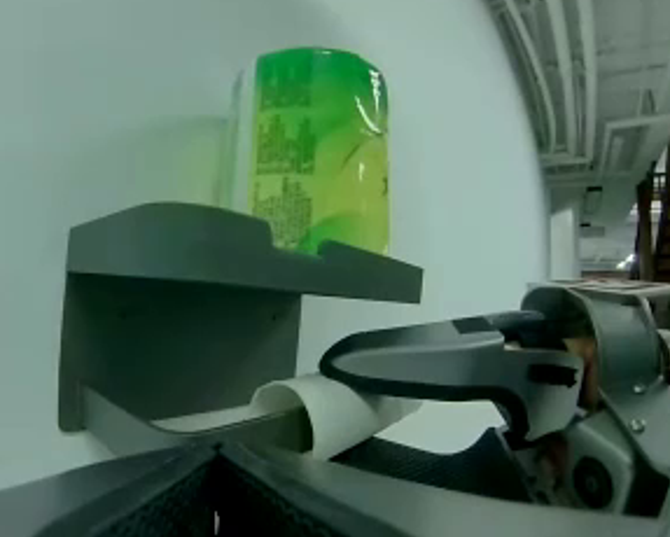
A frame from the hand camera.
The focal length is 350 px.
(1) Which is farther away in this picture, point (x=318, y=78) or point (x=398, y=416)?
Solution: My answer is point (x=398, y=416).
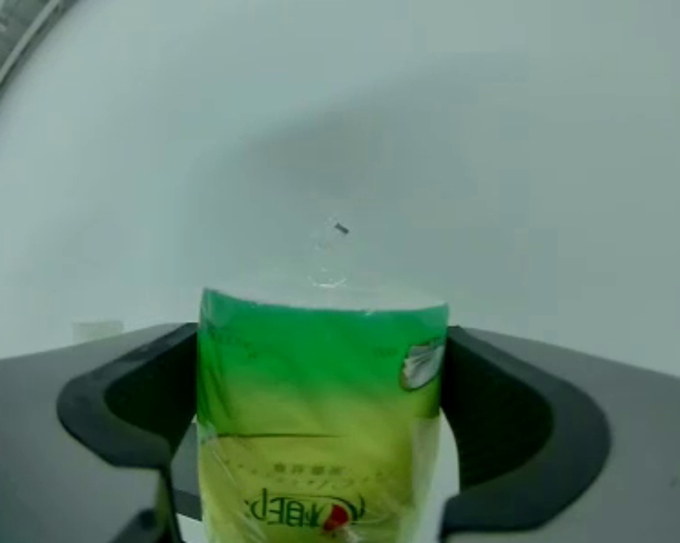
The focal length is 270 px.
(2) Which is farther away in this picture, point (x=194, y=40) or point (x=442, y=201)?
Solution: My answer is point (x=194, y=40).
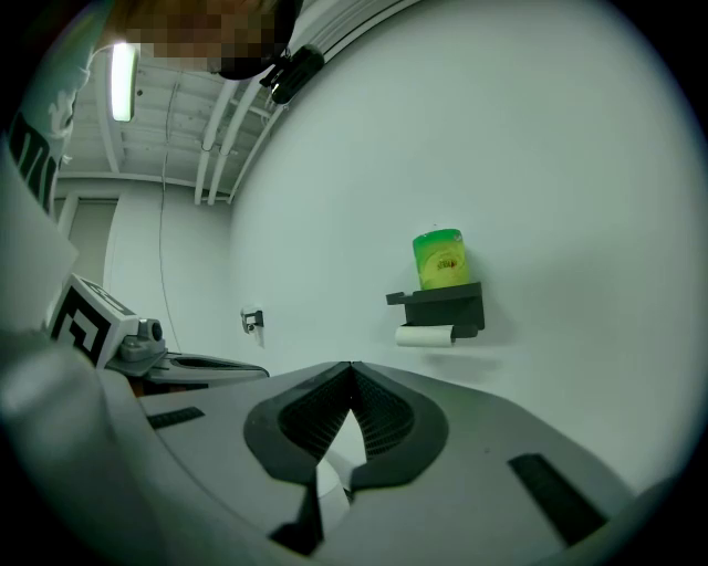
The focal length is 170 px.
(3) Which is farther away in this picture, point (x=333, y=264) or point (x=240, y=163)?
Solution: My answer is point (x=240, y=163).
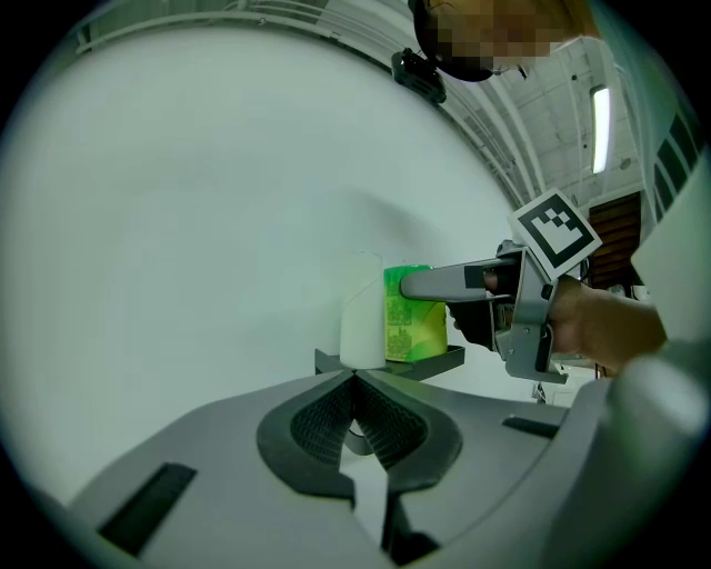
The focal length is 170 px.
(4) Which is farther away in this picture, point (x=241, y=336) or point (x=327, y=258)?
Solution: My answer is point (x=327, y=258).
